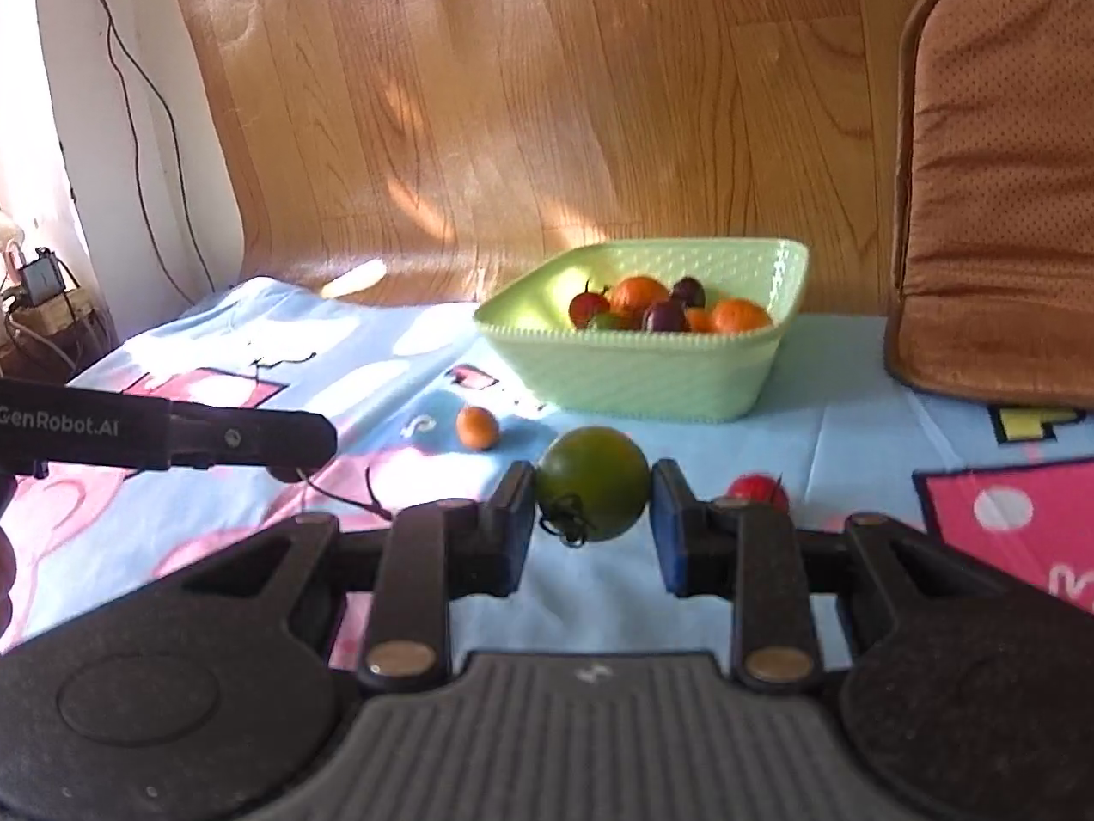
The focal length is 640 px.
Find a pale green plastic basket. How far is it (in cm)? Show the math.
Pixel: (647, 366)
Endpoints: (479, 330), (788, 330)
Size in pixels = 788 − 479 = 309 px
Real size ≈ 15.4 cm
Distance from the camera = focal length × real size / size in pixels = 640 × 15.4 / 309 = 31.9 cm
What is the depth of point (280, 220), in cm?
66.4
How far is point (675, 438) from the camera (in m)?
0.307
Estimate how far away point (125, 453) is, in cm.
12.6
